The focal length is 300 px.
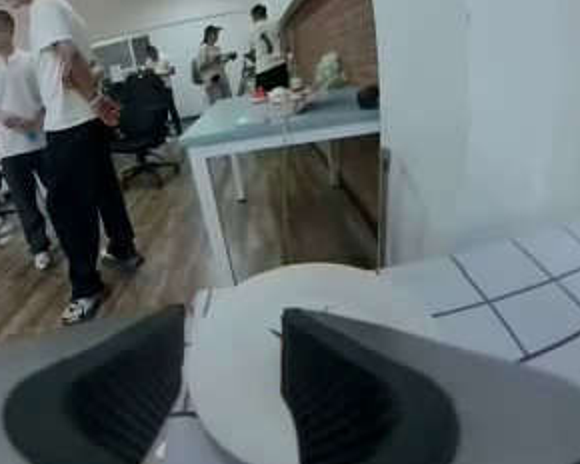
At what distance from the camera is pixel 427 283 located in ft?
0.823

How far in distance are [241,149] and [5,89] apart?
1.505 meters

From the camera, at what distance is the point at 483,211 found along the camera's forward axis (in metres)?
0.534

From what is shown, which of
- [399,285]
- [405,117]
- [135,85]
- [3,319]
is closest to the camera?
[399,285]

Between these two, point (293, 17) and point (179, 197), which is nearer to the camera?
point (179, 197)

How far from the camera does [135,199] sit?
8.123 ft

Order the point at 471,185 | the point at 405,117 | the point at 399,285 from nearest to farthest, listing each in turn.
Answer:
the point at 399,285
the point at 471,185
the point at 405,117

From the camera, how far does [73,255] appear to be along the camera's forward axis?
1216 mm

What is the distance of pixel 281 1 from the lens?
237.4 cm

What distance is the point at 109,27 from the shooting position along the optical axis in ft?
13.068

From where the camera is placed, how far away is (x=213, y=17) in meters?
4.199

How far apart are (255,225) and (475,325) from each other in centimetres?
177.9

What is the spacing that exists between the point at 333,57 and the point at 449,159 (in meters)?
1.446

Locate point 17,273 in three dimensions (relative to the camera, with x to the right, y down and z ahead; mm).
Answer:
(-1718, 368, 1509)

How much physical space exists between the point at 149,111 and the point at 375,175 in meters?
2.208

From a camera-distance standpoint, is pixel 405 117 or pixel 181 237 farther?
pixel 181 237

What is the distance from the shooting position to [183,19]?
13.608 feet

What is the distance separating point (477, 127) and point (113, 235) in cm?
167.4

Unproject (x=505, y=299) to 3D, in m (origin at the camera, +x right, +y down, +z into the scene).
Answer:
(0.166, 0.058, 0.221)

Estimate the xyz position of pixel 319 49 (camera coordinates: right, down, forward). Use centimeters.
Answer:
(27.0, -140.0, 207.3)

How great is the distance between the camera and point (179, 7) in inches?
158.54

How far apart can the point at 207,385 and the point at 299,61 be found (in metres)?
3.403

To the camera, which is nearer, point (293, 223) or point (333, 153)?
point (293, 223)
